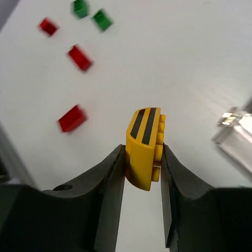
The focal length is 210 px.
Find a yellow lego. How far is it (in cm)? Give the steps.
Pixel: (144, 148)
Edges: (125, 147), (162, 149)
Apparent size = sqrt((162 - 125)**2 + (149 - 147)**2) = 37 px
Actual size ~ 2.3 cm
Depth = focal length * actual size / apparent size = 210 * 2.3 / 37 = 13.1 cm
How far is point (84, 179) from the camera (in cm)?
8.6
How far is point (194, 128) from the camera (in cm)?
36.1
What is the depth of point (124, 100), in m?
0.423
